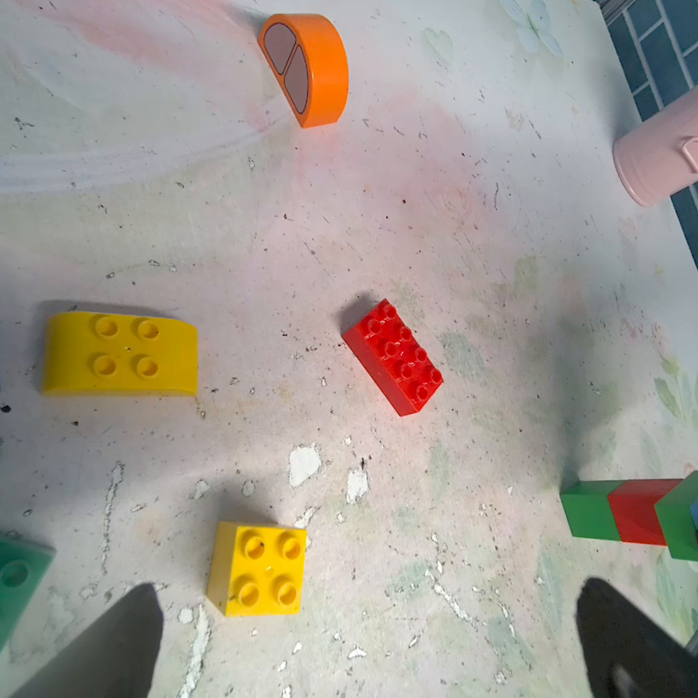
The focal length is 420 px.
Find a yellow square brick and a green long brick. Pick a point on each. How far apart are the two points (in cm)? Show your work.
Yellow square brick: at (111, 354), depth: about 18.3 cm
Green long brick: at (586, 499), depth: about 31.5 cm
Offset in the image plane: about 29.1 cm
Depth offset = 31.5 - 18.3 = 13.2 cm
Distance = sqrt(offset in the image plane^2 + depth offset^2) = sqrt(29.1^2 + 13.2^2) = 32.0 cm
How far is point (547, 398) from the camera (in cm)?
35.5
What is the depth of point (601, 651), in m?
0.082
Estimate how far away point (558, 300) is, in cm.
39.7
